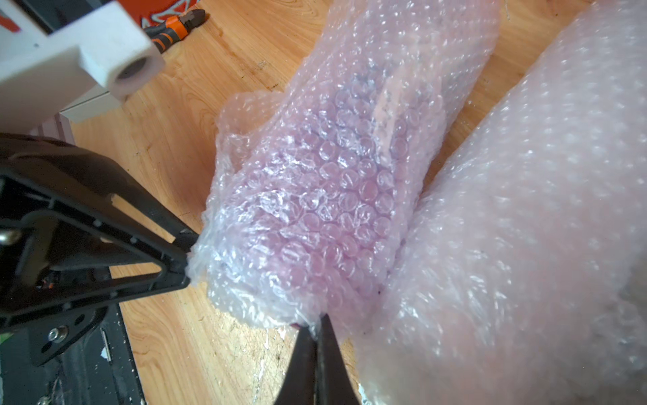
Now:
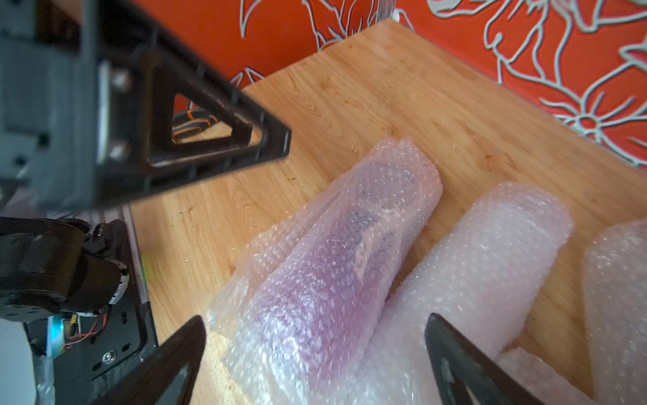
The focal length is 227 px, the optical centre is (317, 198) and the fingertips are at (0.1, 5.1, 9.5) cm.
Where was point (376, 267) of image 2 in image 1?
[415, 126]
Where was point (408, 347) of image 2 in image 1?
[475, 234]
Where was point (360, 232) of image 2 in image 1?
[383, 73]
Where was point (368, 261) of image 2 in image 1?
[401, 117]
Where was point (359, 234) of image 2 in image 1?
[381, 77]
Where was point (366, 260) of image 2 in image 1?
[395, 117]
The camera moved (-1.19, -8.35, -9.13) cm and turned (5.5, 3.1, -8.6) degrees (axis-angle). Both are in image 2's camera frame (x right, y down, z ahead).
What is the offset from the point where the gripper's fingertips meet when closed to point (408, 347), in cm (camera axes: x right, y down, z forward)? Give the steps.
In image 1: (475, 234)
Lens distortion: small, but non-square pixels can throw off triangulation
Depth by eye: about 20.5 cm
Right of the camera: about 8.3 cm
Down from the camera: about 12.6 cm
From the fingertips = (right, down, depth) - fingertips = (8.3, 12.6, 20.5) - (0.1, 5.1, 9.5) = (8.2, 7.5, 11.0) cm
Would the fingertips close on that exact spot? no
